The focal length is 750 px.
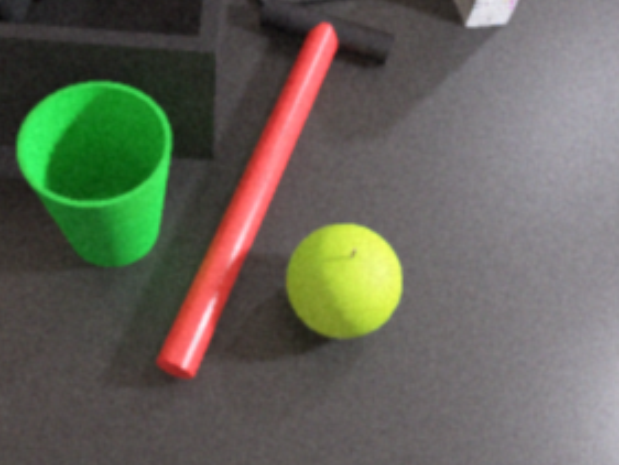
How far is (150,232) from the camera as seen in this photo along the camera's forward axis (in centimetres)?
49.6

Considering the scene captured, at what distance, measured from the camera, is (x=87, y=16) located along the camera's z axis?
0.61m

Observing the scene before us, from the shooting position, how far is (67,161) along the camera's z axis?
0.49 meters

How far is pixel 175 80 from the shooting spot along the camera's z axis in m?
0.48

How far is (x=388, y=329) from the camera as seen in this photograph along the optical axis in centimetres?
51.5

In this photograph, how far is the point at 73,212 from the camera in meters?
0.42

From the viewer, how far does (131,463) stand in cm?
45.1
